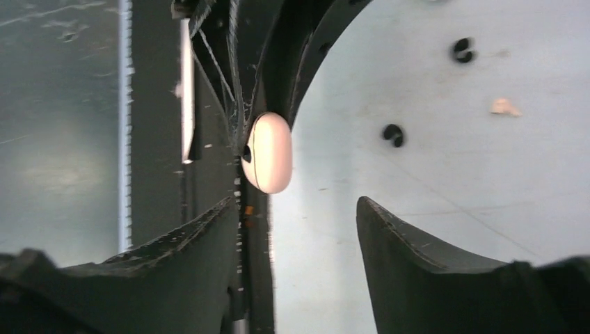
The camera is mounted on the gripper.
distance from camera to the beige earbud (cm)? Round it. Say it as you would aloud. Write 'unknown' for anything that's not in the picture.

thirty-two centimetres

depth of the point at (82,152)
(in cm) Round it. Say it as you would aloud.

thirty-three centimetres

